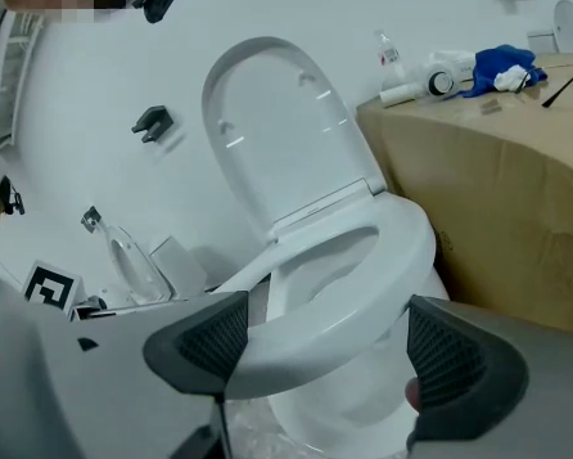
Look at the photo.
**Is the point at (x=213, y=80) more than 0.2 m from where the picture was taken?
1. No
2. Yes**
2. Yes

